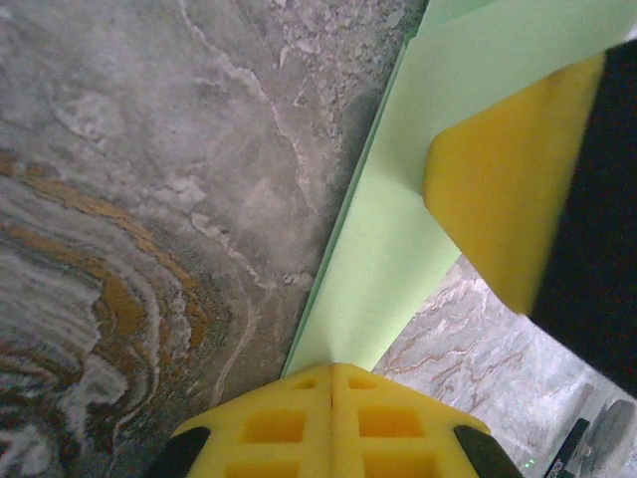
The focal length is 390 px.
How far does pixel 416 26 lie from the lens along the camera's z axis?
0.09m

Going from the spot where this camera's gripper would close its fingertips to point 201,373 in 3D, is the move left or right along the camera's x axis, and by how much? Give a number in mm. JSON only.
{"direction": "left", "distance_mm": 23}

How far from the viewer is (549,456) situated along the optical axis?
349 millimetres

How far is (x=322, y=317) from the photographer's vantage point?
0.281 feet

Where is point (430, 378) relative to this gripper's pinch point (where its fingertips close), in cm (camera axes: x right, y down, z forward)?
(3.6, 1.4, 4.3)

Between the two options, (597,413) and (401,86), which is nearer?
(401,86)

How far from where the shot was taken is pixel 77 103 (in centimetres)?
4.8

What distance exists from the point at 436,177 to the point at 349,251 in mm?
24

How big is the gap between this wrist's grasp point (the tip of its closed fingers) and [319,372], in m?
0.01

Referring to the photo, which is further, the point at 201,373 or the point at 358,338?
the point at 358,338

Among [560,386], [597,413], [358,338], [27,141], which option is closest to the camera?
[27,141]

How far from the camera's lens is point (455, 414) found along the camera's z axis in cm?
6.6

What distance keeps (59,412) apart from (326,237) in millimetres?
54

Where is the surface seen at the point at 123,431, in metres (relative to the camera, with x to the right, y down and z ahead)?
(-0.032, 0.031, 0.062)

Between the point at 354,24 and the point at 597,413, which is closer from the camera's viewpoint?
the point at 354,24

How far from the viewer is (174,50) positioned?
5.4cm

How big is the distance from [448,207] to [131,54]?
5.6 cm

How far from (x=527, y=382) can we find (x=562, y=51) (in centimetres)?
19.1

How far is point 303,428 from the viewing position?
2.70 inches

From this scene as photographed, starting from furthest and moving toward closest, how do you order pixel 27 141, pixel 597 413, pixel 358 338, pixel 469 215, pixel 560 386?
1. pixel 597 413
2. pixel 560 386
3. pixel 358 338
4. pixel 469 215
5. pixel 27 141

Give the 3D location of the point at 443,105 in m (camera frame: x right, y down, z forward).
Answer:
(0.027, -0.030, 0.088)

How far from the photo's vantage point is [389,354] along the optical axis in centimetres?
11.3

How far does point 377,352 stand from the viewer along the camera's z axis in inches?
4.04

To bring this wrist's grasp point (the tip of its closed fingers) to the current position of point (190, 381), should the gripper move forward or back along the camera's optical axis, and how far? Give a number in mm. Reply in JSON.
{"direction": "back", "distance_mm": 24}

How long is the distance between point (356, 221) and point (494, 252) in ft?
0.11

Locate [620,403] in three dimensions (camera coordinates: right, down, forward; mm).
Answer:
(409, 226, 531)
